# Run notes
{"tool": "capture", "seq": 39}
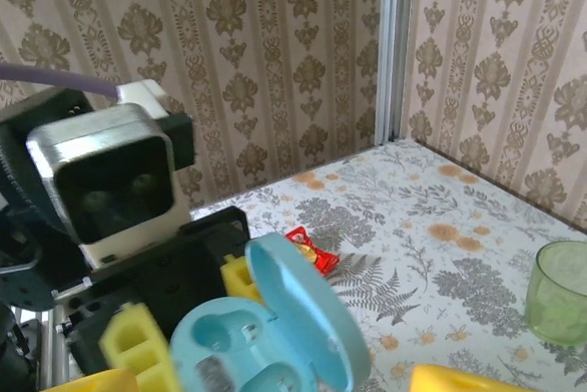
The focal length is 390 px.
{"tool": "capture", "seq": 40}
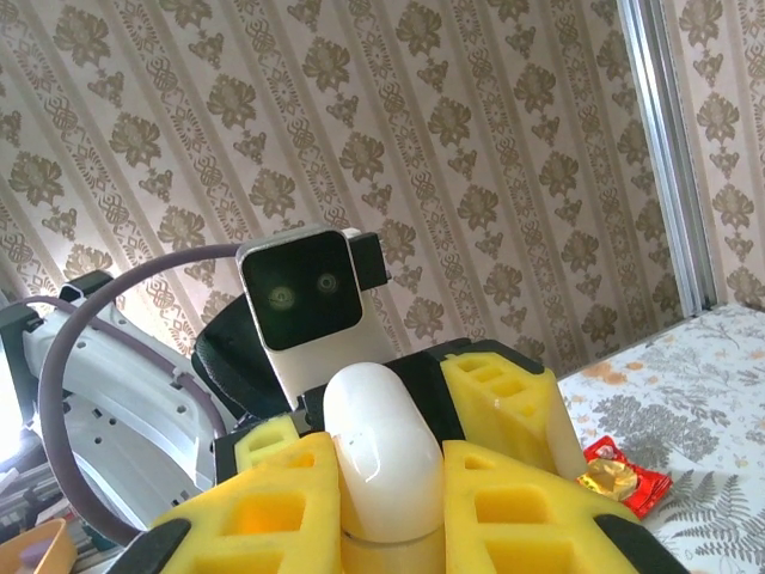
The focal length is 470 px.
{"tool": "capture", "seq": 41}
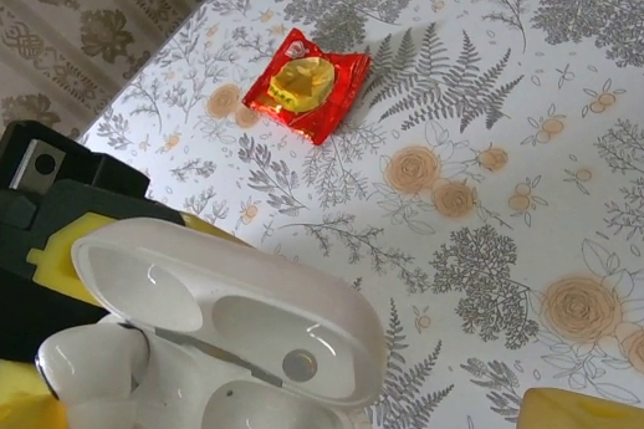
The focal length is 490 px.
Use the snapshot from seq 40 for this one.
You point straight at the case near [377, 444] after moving 0.003 metres left and 0.013 metres up.
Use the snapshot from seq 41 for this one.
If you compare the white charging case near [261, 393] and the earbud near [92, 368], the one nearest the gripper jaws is the white charging case.
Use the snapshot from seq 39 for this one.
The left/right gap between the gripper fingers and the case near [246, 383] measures 0.008 metres left.
